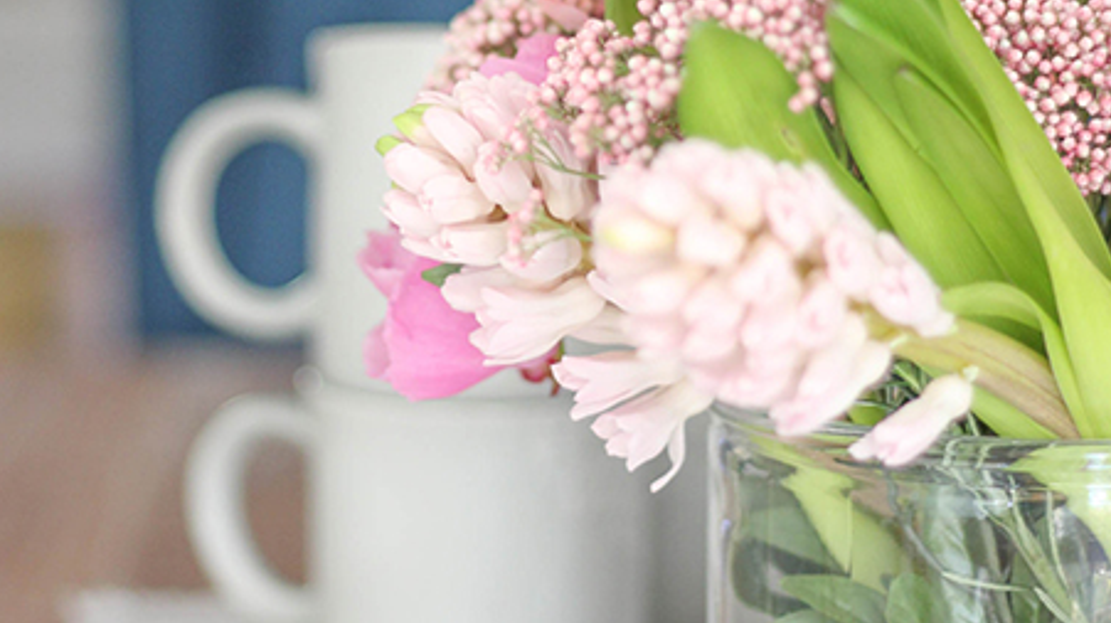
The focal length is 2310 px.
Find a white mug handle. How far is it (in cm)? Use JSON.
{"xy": [198, 210], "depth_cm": 59.1}
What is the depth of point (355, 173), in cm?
51.4
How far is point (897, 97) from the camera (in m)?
0.341
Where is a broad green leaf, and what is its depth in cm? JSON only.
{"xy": [974, 57], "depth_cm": 34.1}
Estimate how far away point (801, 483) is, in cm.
38.0
